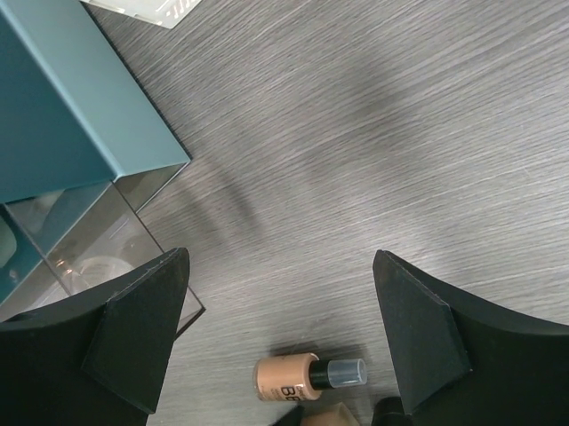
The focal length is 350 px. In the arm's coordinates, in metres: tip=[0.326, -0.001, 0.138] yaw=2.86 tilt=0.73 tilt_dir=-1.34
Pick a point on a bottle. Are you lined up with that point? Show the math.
Bottle: at (291, 377)
Spot straight below the gripper: (347, 199)
Error right in the image ≈ -0.032 m
Error up in the image ≈ -0.147 m
Image right, in the arm's axes = (cos(yaw), sin(yaw)) = (cos(2.86), sin(2.86)) = (-0.961, 0.278)
Image up, in the arm's axes = (-sin(yaw), cos(yaw)) = (-0.278, -0.961)
Move = error right · image right + error up · image up = -0.032 · (-0.961, 0.278) + (-0.147) · (-0.278, -0.961) = (0.072, 0.132) m
Target = tip + move = (0.326, -0.001) + (0.072, 0.132) = (0.398, 0.131) m
Distance to move = √(0.072² + 0.132²) = 0.150 m
Lined up (within 0.02 m)? 0.150 ≥ 0.02, so no
